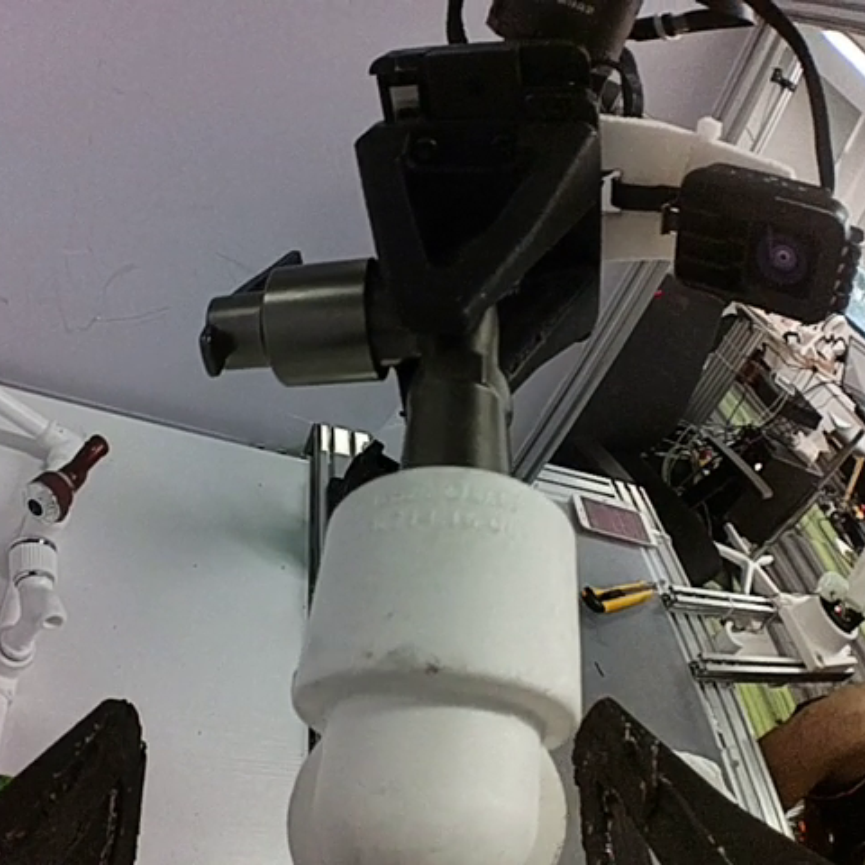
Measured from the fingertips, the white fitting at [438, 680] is 43 millimeters away.
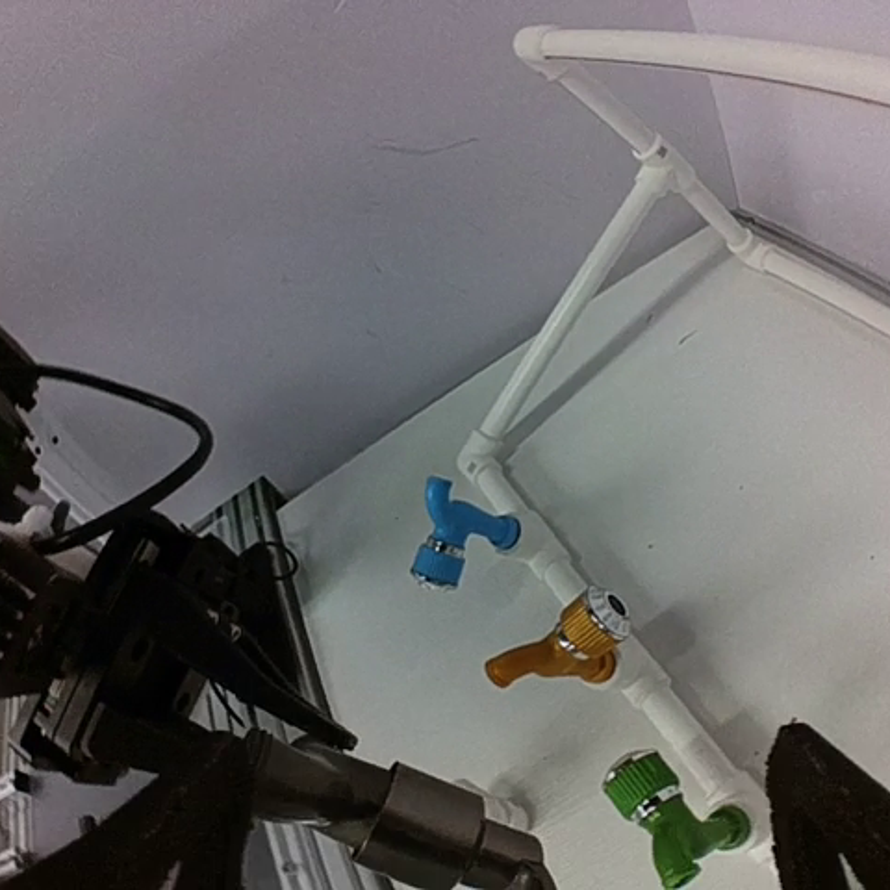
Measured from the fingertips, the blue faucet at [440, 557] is 384 millimeters away.
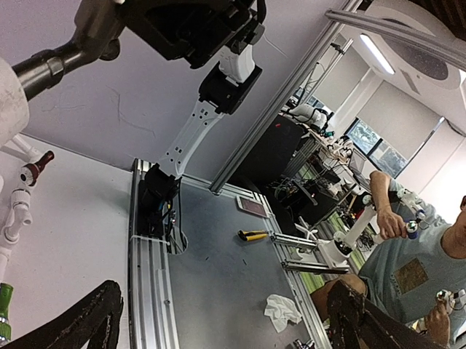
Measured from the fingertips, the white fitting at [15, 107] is 115 millimeters away.
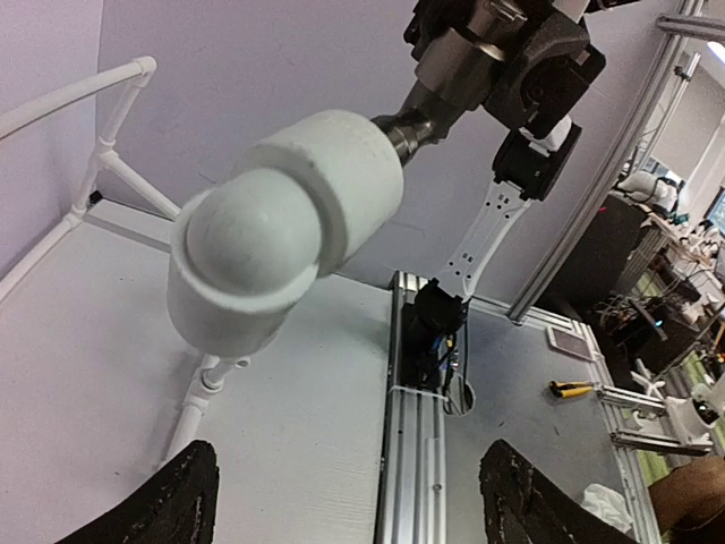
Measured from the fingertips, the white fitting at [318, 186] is 70 millimeters away.
